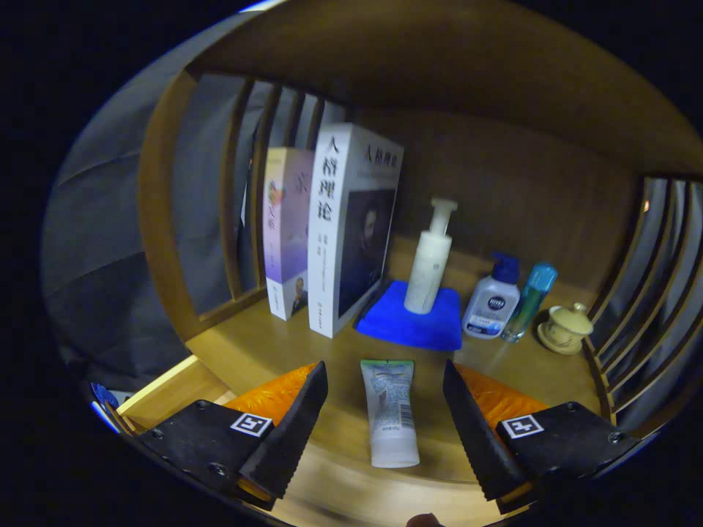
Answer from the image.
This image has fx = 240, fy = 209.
What is the distance between the camera and the point at (335,162)? Answer: about 201 mm
Is the lidded cup at (563,329) less than 450 mm away from where the picture was taken? Answer: yes
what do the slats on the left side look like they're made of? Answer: they look like they're made of wood.
Please give distance of the lidded cup at (563,329) from the point at (217,136). Answer: about 1020 mm
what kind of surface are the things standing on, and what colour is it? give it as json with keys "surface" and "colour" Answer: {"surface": "wooden shelf", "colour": "light brown"}
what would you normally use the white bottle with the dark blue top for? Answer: dispensing lotion or liquid soap
Estimate the camera's range to the spot at (389,409). Answer: about 162 mm
